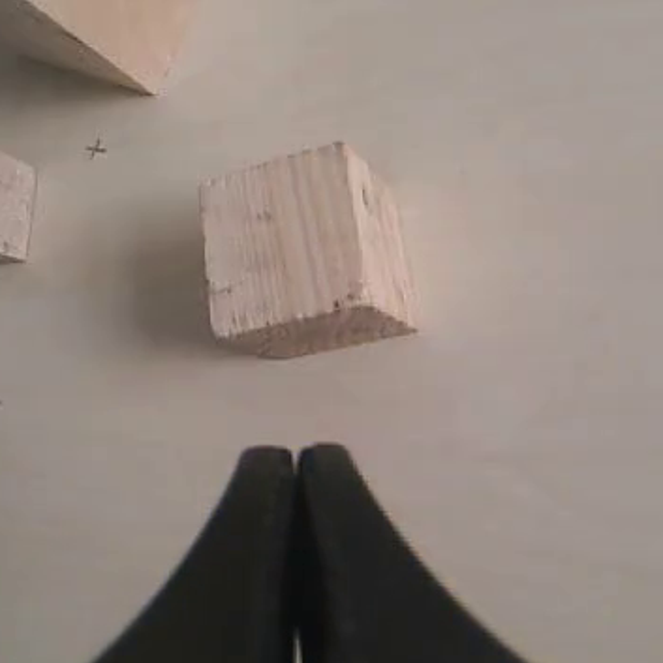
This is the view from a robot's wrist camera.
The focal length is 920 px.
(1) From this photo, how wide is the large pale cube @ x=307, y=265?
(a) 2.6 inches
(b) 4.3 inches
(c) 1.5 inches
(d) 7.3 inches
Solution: a
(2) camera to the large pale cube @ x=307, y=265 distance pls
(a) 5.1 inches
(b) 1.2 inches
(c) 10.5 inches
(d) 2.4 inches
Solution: c
